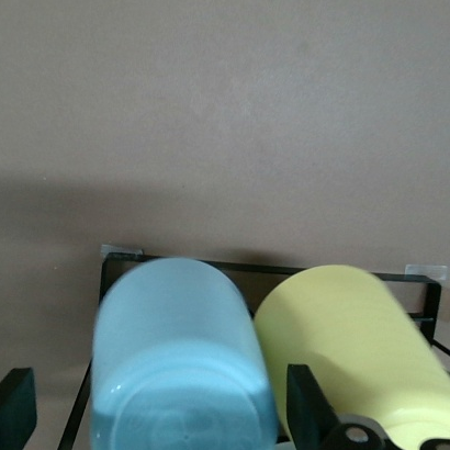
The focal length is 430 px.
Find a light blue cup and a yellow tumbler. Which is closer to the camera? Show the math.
Light blue cup: pixel (182, 403), depth ≈ 14.0 cm
Yellow tumbler: pixel (332, 318), depth ≈ 18.1 cm
Compare the depths: 14.0 < 18.1
Closer to the camera: light blue cup
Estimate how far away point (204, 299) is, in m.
0.173
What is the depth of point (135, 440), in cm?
14.0
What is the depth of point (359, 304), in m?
0.186
